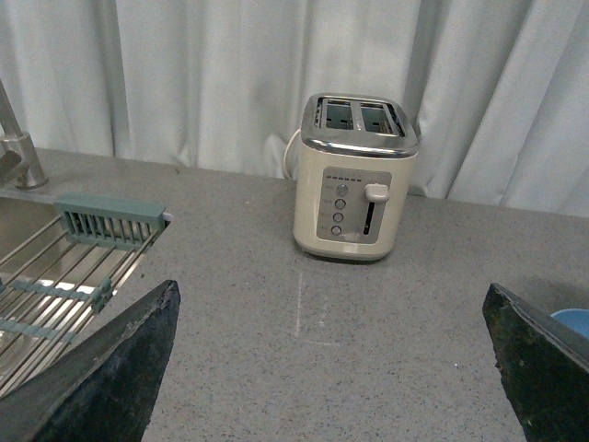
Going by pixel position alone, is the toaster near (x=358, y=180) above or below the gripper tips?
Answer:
above
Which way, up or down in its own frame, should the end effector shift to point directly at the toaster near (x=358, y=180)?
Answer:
down
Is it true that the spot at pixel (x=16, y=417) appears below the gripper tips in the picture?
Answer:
yes
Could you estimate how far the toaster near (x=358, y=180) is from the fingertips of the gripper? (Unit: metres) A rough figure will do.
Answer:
0.36 meters
